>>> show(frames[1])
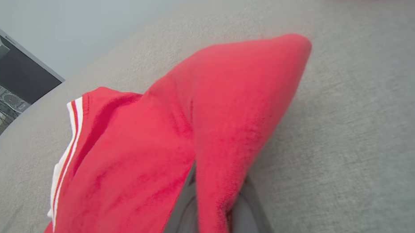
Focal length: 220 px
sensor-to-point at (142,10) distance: 67.0 cm
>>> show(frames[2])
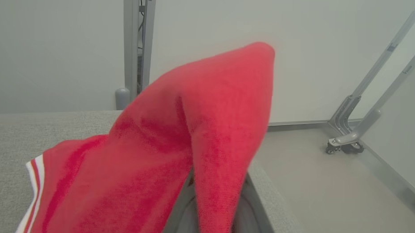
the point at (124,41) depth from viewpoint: 53.2 cm
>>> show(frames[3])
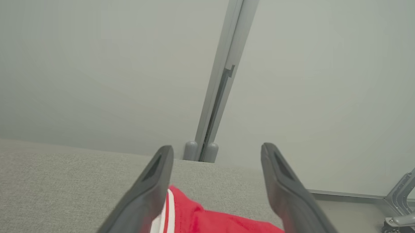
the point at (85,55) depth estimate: 53.0 cm
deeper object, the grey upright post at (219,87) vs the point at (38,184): The grey upright post at (219,87)
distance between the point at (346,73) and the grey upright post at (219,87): 37.8 cm
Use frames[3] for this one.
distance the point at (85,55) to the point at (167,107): 23.9 cm
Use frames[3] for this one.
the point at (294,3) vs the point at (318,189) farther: The point at (318,189)
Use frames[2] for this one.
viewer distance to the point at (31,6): 42.2 cm
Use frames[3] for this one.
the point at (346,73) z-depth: 62.9 cm
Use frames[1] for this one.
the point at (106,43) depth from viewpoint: 73.8 cm
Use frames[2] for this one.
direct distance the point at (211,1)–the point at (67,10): 31.5 cm
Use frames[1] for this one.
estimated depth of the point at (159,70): 24.3 cm
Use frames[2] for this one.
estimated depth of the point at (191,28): 56.3 cm
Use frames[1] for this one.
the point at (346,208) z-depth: 9.7 cm
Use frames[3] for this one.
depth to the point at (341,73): 62.7 cm
